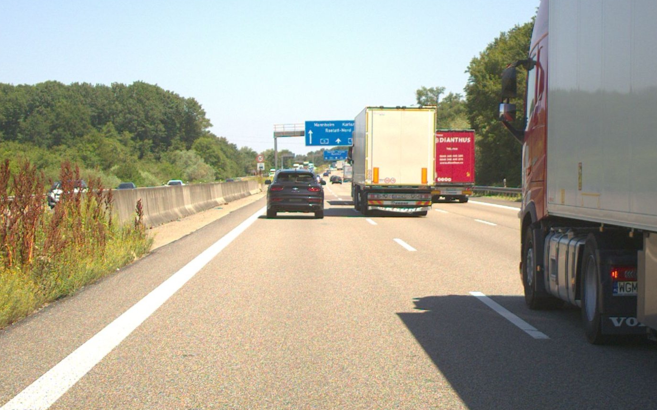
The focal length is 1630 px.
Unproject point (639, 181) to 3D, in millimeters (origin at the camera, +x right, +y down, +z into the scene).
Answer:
(2413, -182, 12655)

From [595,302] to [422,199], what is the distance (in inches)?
1690

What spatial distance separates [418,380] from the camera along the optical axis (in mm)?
11869

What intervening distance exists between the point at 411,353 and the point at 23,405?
4.31m

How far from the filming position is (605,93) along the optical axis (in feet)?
46.4

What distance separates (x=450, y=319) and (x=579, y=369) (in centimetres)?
434

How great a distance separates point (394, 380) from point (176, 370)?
5.55 feet

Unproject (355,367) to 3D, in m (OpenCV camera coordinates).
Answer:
(0.21, 1.25, 12.61)

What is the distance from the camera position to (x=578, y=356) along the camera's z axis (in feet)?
44.5

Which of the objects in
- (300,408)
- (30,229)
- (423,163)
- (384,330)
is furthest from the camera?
(423,163)

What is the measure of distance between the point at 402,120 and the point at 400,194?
2606 mm

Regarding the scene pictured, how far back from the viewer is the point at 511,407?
10622mm

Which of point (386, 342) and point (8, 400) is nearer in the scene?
point (8, 400)

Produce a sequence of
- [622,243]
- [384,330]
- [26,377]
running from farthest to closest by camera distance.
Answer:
[384,330]
[622,243]
[26,377]

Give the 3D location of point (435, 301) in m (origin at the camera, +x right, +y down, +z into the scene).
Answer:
(1.25, 1.12, 19.07)

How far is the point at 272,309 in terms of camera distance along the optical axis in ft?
58.4

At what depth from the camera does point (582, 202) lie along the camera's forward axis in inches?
611

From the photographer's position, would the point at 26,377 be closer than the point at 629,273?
Yes

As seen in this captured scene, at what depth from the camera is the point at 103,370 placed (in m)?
12.4

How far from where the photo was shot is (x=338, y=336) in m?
15.0

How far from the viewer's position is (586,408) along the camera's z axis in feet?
34.6

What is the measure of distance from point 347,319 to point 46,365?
4.90 meters

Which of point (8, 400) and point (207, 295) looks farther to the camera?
point (207, 295)
